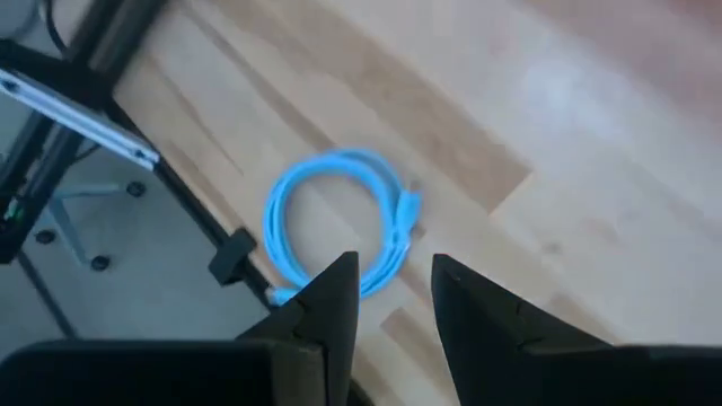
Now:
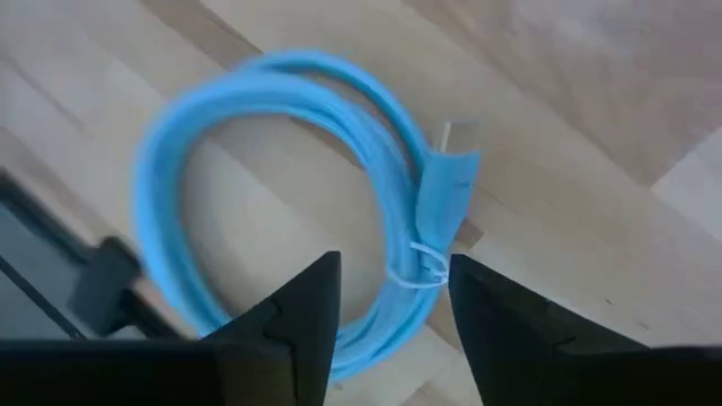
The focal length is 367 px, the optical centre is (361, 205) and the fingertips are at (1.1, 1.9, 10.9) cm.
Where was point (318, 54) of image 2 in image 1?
[360, 148]
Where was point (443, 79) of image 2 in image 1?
[409, 162]
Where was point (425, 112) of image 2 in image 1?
[401, 175]
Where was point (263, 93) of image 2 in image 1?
[336, 163]
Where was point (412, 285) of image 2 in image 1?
[391, 246]
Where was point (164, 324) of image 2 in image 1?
[262, 278]
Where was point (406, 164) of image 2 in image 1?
[393, 196]
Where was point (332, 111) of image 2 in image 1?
[365, 173]
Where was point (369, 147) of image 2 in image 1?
[379, 189]
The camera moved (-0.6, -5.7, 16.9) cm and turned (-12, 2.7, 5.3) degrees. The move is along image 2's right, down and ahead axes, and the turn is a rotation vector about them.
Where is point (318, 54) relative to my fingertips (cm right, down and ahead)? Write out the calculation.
Same point in image 1: (360, 148)
Lens distortion: small, but the parallax is too slight for a reliable depth
Depth ~ 12.7 cm
Right of the camera = (x - centre x) * depth / focal length = (318 - 361) * 12.7 / 367 = -1.5 cm
Down from the camera = (y - centre y) * depth / focal length = (54 - 205) * 12.7 / 367 = -5.2 cm
Offset = (right, down, depth) - fingertips = (-1.5, -5.2, 12.7) - (1.1, 1.9, 10.9) = (-2.6, -7.1, 1.8) cm
Would closing now pinch that exact spot? no
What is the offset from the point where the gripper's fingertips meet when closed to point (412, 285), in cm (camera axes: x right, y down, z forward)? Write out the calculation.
Same point in image 1: (391, 246)
Lens distortion: small
Corrected for the turn = (391, 246) rotated by (12, -2.7, -5.3) degrees = (374, 167)
Shift in y = 167 - 285 = -118 px
Pixels from centre = 167 - 205 = -38 px
Depth = (focal length * move down - pixels from centre * move ahead) / shift = (367 * (-5.7) - (-38) * 16.9) / (-118) = (-2091.9 - (-642.2)) / (-118) = -1449.7 / (-118) = 12.3 cm
Right of the camera = (x - centre x) * depth / focal length = (412 - 361) * 12.3 / 367 = 1.7 cm
Down from the camera = (y - centre y) * depth / focal length = (285 - 205) * 12.3 / 367 = 2.7 cm
Offset = (right, down, depth) - fingertips = (1.7, 2.7, 12.3) - (1.1, 1.9, 10.9) = (0.6, 0.8, 1.4) cm
Would closing now pinch that exact spot? maybe
